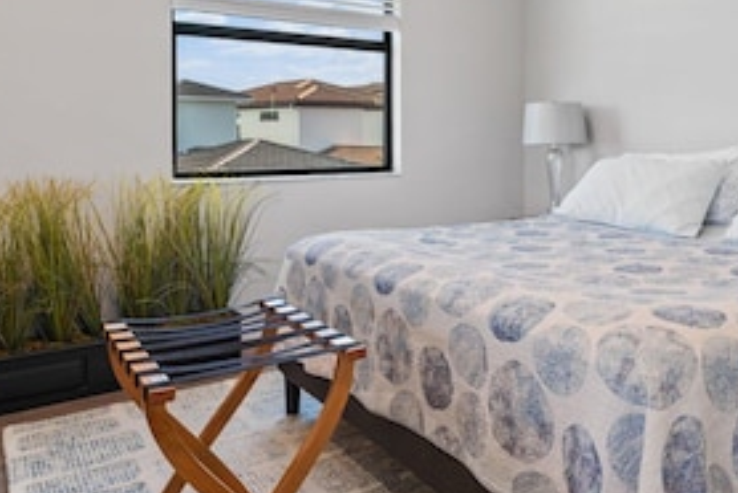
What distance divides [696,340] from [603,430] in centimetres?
26

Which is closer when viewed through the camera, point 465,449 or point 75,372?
point 465,449

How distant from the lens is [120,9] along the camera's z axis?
11.5 feet

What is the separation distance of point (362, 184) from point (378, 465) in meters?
2.00

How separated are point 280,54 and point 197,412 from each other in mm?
1917

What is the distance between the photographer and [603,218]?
3176 mm

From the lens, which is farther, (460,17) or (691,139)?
(460,17)

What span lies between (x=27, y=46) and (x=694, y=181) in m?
2.92

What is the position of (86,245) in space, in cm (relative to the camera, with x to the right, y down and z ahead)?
(-118, -4, 349)

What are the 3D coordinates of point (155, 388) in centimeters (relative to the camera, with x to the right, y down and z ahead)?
(-38, 25, 152)

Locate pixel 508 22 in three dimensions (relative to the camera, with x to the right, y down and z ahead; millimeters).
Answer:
(912, -1467, 4486)

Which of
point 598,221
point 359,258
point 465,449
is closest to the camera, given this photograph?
point 465,449

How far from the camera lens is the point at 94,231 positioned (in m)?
3.55

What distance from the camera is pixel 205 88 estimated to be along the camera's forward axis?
3.86m

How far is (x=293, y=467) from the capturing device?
1652mm

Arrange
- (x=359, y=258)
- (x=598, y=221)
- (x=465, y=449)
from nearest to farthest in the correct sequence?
(x=465, y=449)
(x=359, y=258)
(x=598, y=221)

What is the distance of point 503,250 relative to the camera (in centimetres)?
251

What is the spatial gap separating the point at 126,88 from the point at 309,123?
978 millimetres

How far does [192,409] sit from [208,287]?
616 mm

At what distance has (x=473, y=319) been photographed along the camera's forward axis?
1.83 metres

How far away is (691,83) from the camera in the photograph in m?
3.40

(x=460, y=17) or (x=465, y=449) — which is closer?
(x=465, y=449)

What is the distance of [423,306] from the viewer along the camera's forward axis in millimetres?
2026
